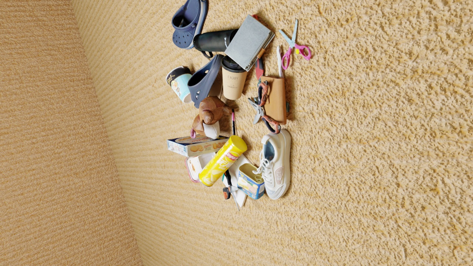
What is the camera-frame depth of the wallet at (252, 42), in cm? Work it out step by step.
Opposite edges: (262, 24), (235, 62)
Real span across the line of sight ≈ 13.3 cm
Span in the image = √((262 - 235)² + (62 - 24)²) = 47 px
Focal length ≈ 340 px
Depth = focal length × real span / span in the image = 340 × 13.3 / 47 = 96.2 cm
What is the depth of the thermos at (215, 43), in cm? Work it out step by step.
Opposite edges: (193, 39), (235, 34)
Real span across the line of sight ≈ 13.9 cm
Span in the image = √((235 - 193)² + (39 - 34)²) = 42 px
Depth = focal length × real span / span in the image = 340 × 13.9 / 42 = 112.5 cm
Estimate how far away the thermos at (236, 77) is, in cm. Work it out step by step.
Opposite edges: (228, 56), (231, 99)
Real span across the line of sight ≈ 13.9 cm
Span in the image = √((231 - 228)² + (99 - 56)²) = 43 px
Depth = focal length × real span / span in the image = 340 × 13.9 / 43 = 109.9 cm
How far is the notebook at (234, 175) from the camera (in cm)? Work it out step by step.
Opposite edges: (243, 154), (237, 209)
Real span across the line of sight ≈ 20.8 cm
Span in the image = √((243 - 237)² + (209 - 154)²) = 55 px
Depth = focal length × real span / span in the image = 340 × 20.8 / 55 = 128.6 cm
